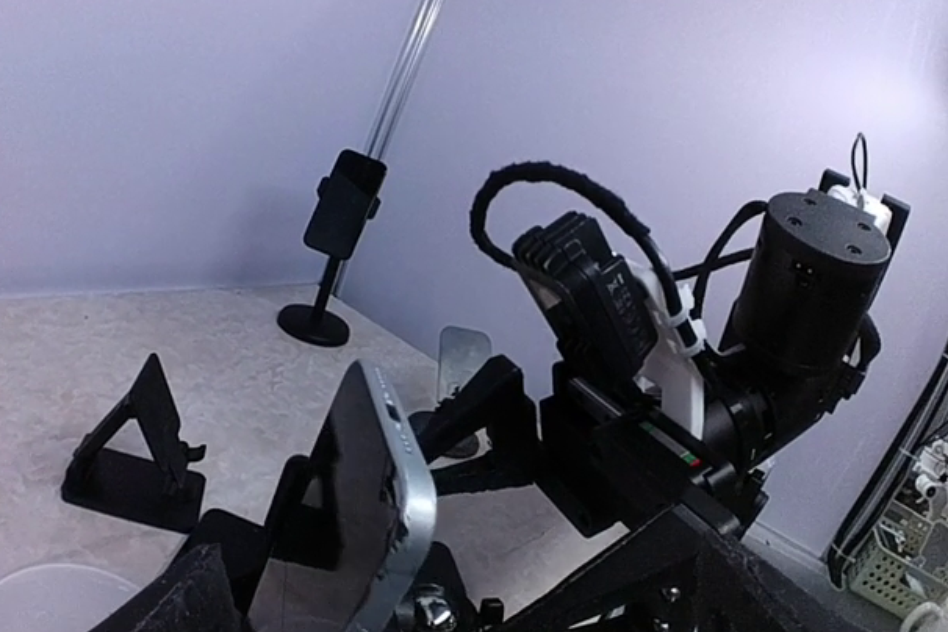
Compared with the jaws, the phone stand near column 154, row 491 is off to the left.
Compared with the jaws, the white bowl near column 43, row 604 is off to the left.
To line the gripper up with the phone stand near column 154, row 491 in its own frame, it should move 0.243 m left and 0.216 m down.
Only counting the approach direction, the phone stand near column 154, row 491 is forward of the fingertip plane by 0.215 m.
